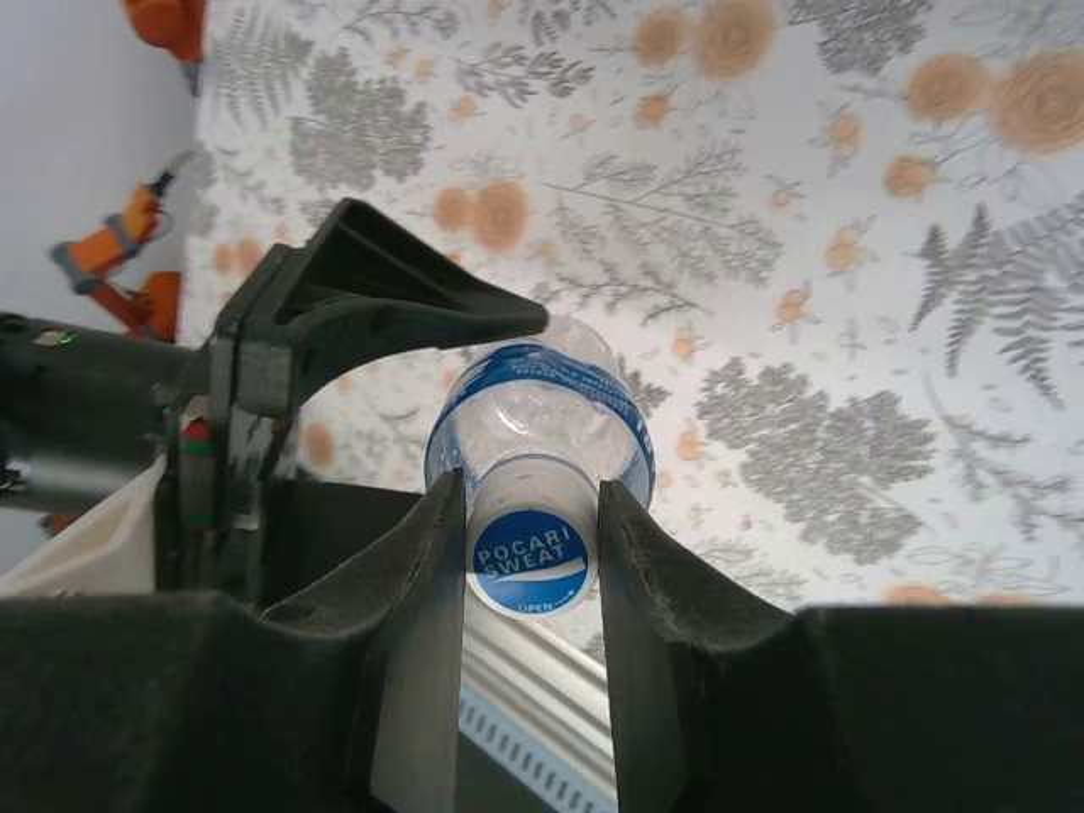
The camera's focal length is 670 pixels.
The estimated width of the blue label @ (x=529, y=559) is 2.4 cm.
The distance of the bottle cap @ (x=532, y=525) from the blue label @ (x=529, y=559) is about 0.8 cm.
